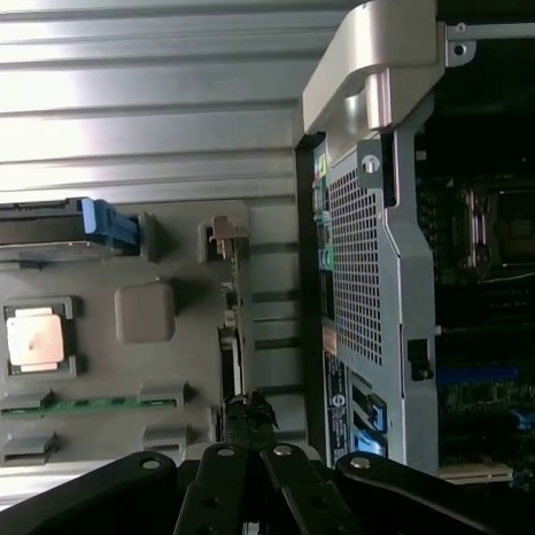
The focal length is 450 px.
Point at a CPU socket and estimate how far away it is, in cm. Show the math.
Pixel: (516, 223)
Edges: (513, 180), (516, 276)
Size in the image = sqrt((516 - 513)**2 + (276 - 180)**2) = 96 px
True size ~ 7.7 cm
Depth = focal length * true size / size in the image = 450 * 7.7 / 96 = 36.1 cm
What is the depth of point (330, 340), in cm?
34.1
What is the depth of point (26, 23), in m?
0.366
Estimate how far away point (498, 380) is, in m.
0.366
